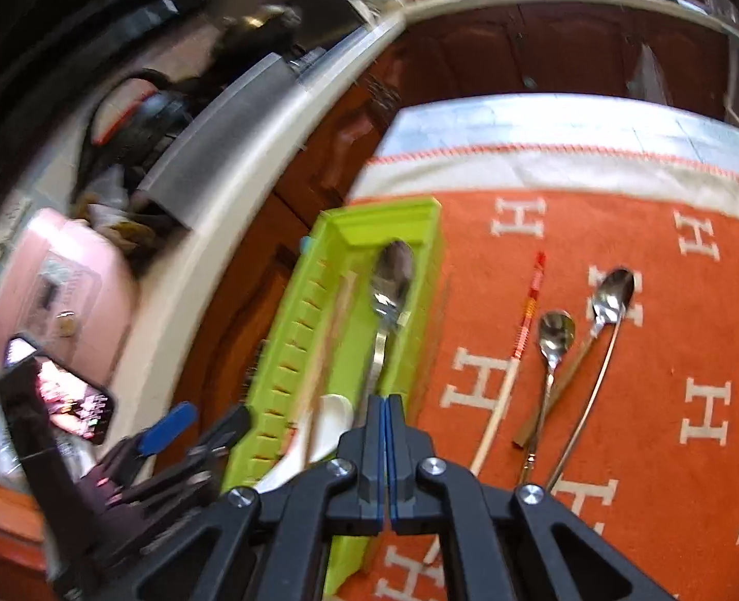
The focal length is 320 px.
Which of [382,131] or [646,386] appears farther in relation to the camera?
[382,131]

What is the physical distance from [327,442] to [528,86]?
109.8 cm

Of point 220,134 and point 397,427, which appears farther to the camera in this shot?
point 220,134

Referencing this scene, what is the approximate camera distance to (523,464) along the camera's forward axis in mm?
156

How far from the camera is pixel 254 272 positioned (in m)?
0.388

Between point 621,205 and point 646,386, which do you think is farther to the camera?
point 621,205

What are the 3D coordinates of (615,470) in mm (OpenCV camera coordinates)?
(147, 99, 124)

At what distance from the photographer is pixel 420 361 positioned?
22.6 centimetres

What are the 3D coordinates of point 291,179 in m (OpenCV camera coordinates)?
(-0.114, -0.176, 0.425)

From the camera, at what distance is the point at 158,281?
0.333m

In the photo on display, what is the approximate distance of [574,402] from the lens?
0.159 metres

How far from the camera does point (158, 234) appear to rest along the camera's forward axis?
369mm

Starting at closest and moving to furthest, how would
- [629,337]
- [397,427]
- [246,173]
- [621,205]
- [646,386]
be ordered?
[397,427], [646,386], [629,337], [621,205], [246,173]

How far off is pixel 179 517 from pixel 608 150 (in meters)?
0.439

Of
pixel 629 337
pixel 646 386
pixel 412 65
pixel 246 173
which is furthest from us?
pixel 412 65

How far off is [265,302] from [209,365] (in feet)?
0.382

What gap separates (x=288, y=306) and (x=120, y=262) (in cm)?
26.6

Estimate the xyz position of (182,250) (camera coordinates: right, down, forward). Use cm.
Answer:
(-22.6, -6.4, 33.0)

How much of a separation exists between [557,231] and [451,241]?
0.094 meters

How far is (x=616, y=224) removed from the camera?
19.6 cm

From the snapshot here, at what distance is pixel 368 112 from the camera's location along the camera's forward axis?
58.2 cm

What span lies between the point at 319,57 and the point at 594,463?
34.12 inches

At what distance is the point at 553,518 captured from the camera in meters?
0.049
